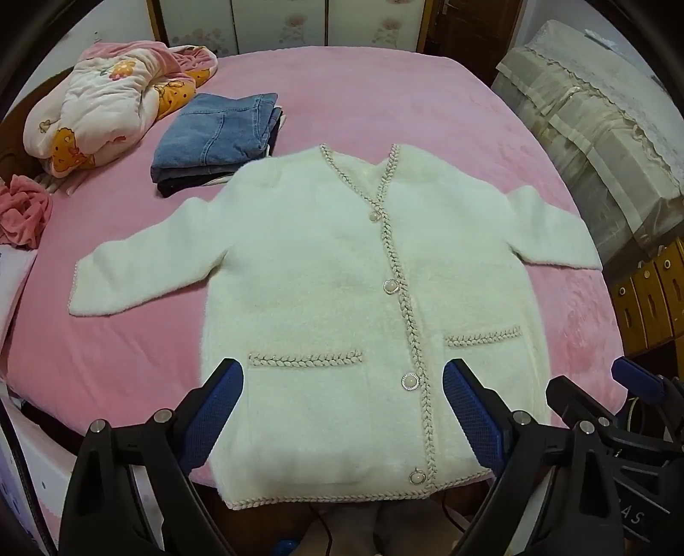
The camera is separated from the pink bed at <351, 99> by 64.4 cm.
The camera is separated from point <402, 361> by 33.4 cm.
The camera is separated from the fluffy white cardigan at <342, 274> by 38.3 cm.
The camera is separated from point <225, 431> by 29.2 cm.
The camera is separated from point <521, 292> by 38.3 cm.
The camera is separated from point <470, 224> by 43.4 cm.
